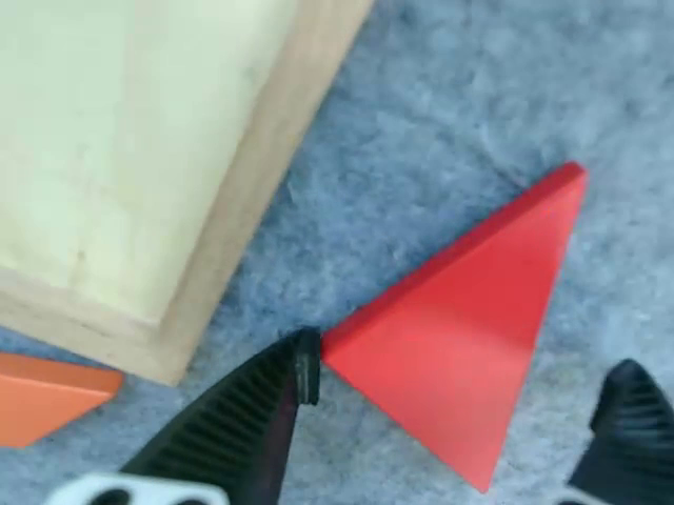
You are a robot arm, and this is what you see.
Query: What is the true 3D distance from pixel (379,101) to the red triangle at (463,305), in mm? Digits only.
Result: 46
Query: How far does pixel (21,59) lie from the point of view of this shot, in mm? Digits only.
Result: 86
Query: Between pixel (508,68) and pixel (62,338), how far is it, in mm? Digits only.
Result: 110
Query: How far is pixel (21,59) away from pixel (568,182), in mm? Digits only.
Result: 103
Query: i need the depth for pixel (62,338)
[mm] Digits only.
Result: 108
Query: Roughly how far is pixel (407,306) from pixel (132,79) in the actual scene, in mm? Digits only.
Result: 70
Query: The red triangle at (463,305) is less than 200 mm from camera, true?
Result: Yep.
